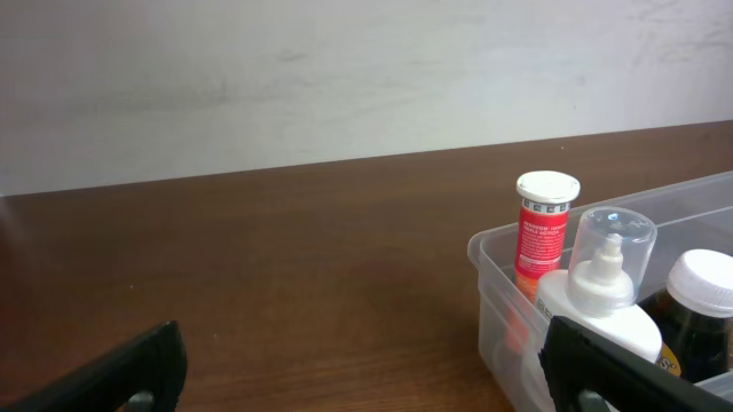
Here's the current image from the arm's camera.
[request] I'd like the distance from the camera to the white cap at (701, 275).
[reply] ~7.2 in
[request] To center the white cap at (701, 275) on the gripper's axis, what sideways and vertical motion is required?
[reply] right 6.5 in / down 1.5 in
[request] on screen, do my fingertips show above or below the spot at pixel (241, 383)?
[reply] above
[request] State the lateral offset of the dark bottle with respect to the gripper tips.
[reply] right 6.5 in
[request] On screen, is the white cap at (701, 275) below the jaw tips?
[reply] no
